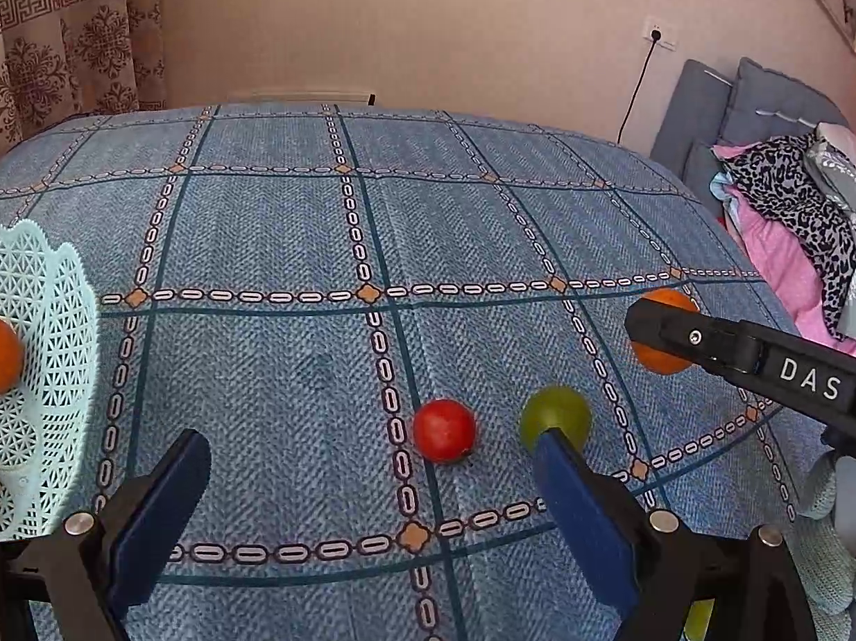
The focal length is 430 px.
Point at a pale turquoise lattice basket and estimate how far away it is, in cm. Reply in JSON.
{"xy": [8, 274], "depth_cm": 16.6}
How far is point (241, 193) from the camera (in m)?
0.28
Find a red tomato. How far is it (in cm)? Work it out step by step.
Position in the image: (443, 421)
Opposite edges: (413, 431), (476, 431)
Size in the image = 476 - 413 = 63 px
Real size: about 2.6 cm
Distance = focal length * real size / size in the image = 430 * 2.6 / 63 = 17.7 cm
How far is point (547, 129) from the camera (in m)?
0.47
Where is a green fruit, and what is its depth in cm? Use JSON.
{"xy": [555, 406], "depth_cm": 16.8}
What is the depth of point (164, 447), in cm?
16.2
